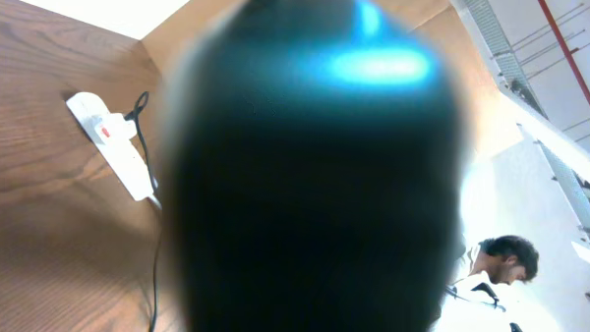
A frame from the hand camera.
Figure out whether the spot at pixel x=550, y=130 or the spot at pixel x=72, y=97 is nearer the camera.
Of the spot at pixel x=72, y=97 and the spot at pixel x=550, y=130, the lower depth value goes to the spot at pixel x=72, y=97.
Please tell me the depth of the spot at pixel x=461, y=94 as seen from the camera. Use centimetres. No need to be exact.
Measured from the camera, the spot at pixel x=461, y=94 is 86 cm away.
Is the spot at pixel x=496, y=147 out past 50 cm from the camera? (yes/no)
Yes.
Which is closer to where the photo was taken from, the spot at pixel x=17, y=242 or the spot at pixel x=147, y=160?
Depth-wise, of the spot at pixel x=17, y=242 and the spot at pixel x=147, y=160, the nearer is the spot at pixel x=17, y=242.
I want to know how far the spot at pixel x=565, y=235 is from the camera. Use centimetres. No need to be exact.
Relative to the camera, the spot at pixel x=565, y=235 sits at a depth of 335 cm.
how far is the spot at pixel x=496, y=147 from the spot at pixel x=461, y=94 in real life
Use centimetres. No need to be exact.
The distance separating the spot at pixel x=461, y=94 and the spot at pixel x=496, y=147 is roughly 18 cm.
Can you estimate how far the spot at pixel x=17, y=242 is from the spot at pixel x=550, y=130 (centimetres)? No need to be exact.
The distance from the spot at pixel x=550, y=130 to the spot at pixel x=17, y=242 is 365 cm.
